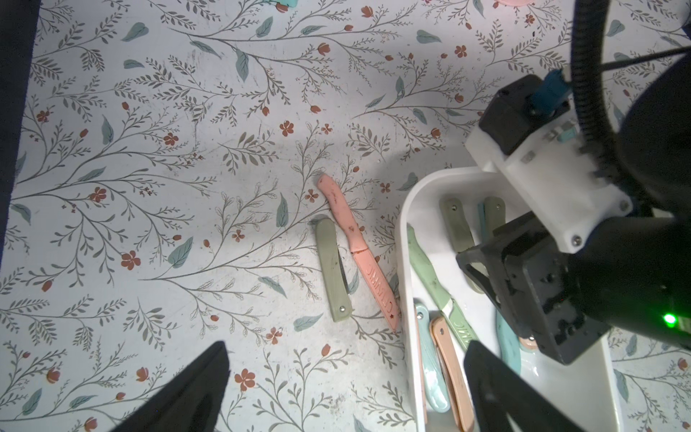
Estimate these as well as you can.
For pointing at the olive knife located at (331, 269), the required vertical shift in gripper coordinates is down.
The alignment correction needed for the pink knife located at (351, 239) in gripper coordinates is 1cm right and 5cm down.
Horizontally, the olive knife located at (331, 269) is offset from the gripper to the left.
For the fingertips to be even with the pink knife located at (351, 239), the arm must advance 16cm.
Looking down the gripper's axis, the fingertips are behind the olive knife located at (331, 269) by 13cm.
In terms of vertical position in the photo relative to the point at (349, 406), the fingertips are further up.
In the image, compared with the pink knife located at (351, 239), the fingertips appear lower.
